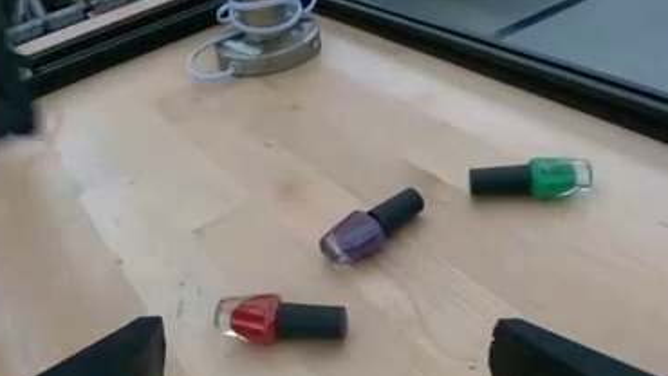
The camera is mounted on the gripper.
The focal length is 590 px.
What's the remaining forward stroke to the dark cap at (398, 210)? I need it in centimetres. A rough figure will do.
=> roughly 20 centimetres
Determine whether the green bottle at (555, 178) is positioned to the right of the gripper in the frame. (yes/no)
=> yes
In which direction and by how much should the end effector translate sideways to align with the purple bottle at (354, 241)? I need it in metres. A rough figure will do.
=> right: 0.03 metres
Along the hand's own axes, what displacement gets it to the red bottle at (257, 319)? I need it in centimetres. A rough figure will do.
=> left: 2 centimetres, down: 8 centimetres, forward: 15 centimetres
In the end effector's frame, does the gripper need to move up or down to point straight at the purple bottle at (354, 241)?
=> down
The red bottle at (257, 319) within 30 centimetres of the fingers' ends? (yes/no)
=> yes
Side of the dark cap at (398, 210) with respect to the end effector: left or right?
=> right
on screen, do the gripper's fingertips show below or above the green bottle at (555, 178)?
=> below
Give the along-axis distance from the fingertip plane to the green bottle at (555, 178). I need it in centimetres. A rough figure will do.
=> roughly 21 centimetres
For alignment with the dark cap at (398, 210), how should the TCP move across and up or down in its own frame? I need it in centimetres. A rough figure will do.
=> right: 6 centimetres, down: 4 centimetres
